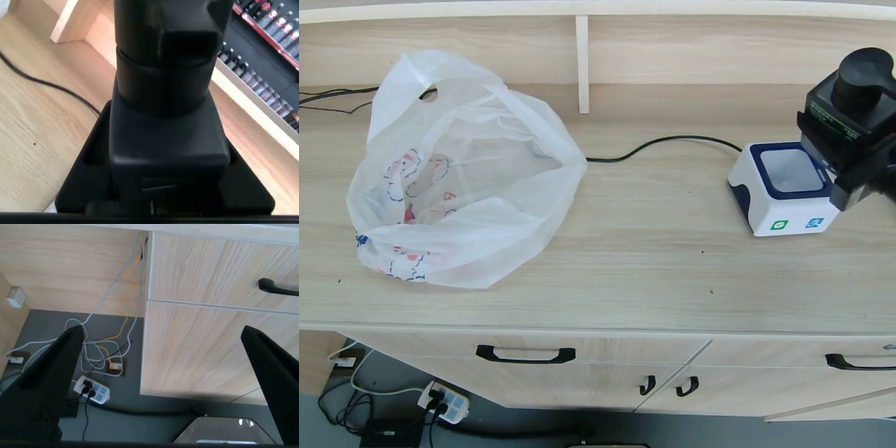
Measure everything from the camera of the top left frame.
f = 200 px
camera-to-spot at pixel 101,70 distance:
17.3 in.
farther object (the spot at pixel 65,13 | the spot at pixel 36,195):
The spot at pixel 65,13.
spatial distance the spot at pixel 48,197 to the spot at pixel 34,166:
1.5 in.
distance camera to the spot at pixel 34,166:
8.6 in.
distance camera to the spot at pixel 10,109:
9.6 in.
